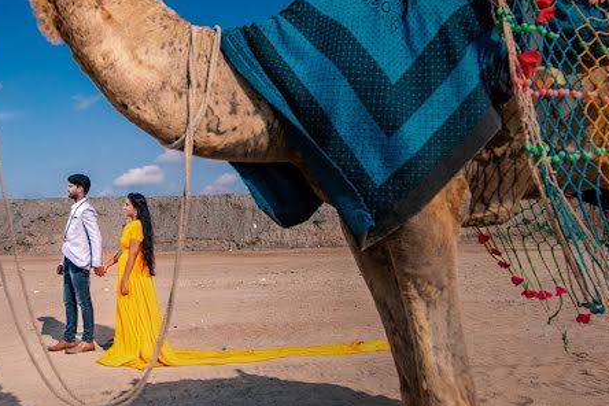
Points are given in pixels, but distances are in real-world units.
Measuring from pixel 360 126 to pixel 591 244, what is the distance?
94 cm

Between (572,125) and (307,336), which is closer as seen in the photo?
(572,125)

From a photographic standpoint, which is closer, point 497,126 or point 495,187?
point 497,126

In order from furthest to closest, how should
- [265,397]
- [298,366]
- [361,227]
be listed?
[298,366], [265,397], [361,227]

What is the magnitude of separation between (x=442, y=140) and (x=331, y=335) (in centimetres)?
695

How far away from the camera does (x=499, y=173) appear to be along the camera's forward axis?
2.84 meters

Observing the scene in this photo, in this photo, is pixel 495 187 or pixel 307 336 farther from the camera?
pixel 307 336

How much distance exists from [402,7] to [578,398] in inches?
171

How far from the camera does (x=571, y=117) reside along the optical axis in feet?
8.27

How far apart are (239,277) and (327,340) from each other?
866 cm

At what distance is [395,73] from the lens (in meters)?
2.21

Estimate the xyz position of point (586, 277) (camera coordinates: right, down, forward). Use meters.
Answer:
(0.97, 0.25, 2.46)

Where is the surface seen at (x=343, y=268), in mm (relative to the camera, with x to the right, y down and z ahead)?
(1085, 1886, 19808)

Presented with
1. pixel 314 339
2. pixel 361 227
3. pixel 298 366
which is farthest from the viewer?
pixel 314 339

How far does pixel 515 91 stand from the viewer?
90.6 inches

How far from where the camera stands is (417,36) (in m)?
2.28

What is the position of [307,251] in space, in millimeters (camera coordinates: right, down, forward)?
(65, 1977, 27605)

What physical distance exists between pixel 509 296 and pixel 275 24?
10794 millimetres

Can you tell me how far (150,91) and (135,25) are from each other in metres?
0.28

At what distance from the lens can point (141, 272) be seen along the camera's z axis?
7.65 m

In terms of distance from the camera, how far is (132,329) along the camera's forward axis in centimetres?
741

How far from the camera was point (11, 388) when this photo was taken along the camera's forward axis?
19.4 feet

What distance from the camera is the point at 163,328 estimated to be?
8.85 ft
